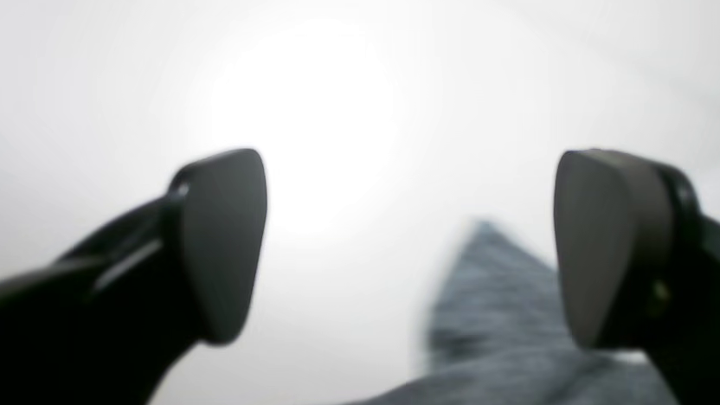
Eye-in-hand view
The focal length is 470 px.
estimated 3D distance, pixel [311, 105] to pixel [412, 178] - 0.070 m
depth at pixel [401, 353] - 0.233 m
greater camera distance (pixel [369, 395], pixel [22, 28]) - pixel [22, 28]
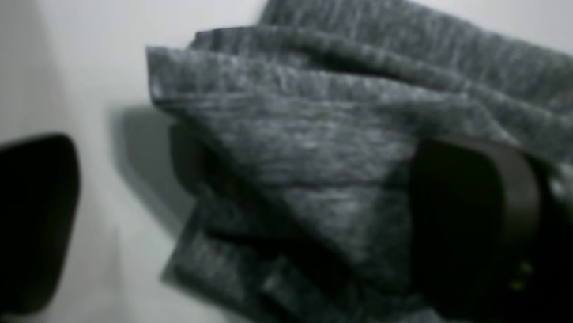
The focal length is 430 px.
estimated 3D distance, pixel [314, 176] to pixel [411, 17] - 0.073 m
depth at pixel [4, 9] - 0.142 m
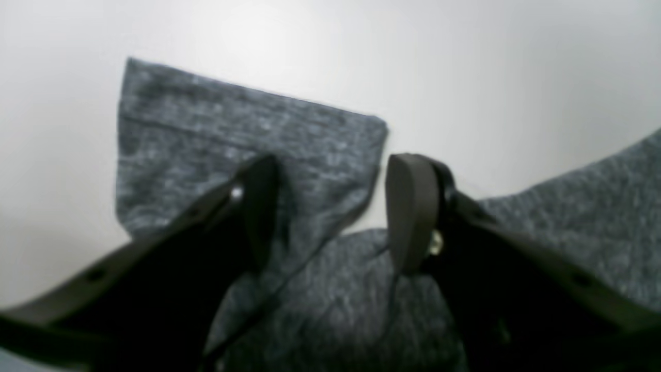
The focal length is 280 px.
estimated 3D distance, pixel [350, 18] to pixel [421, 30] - 0.029 m
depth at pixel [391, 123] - 0.118 m
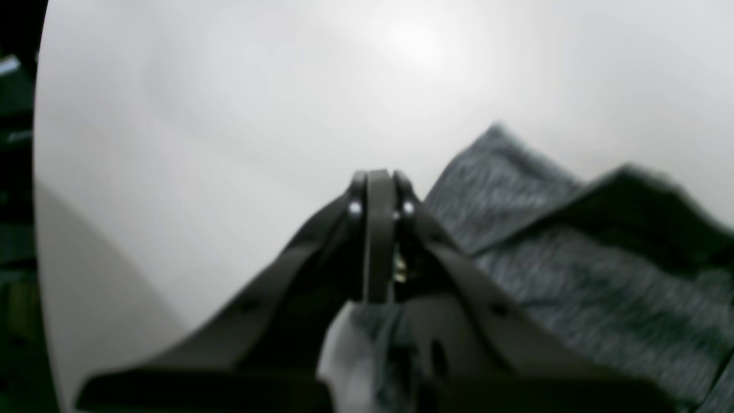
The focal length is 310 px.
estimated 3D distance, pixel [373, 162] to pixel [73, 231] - 0.218 m
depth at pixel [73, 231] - 0.217 m
